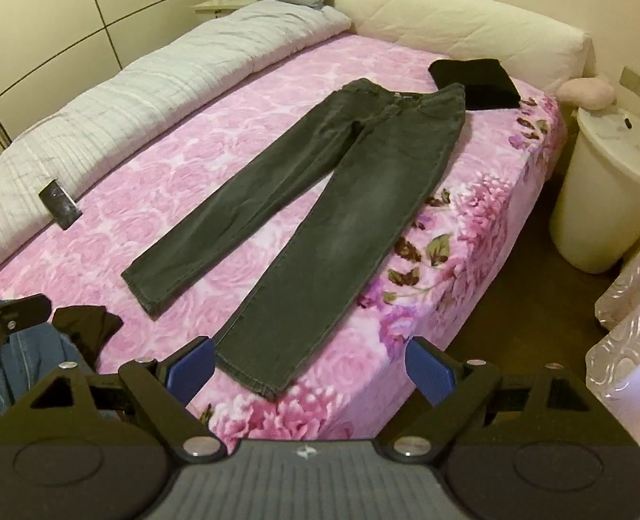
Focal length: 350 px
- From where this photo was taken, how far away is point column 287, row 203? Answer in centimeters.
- 72.9 centimeters
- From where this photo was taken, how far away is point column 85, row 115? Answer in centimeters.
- 89.3 centimeters
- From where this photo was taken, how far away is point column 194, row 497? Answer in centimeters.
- 4.2 centimeters
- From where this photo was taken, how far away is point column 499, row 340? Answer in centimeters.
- 88.2 centimeters
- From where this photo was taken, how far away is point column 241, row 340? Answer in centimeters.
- 54.9 centimeters
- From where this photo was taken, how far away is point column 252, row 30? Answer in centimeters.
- 103.4 centimeters
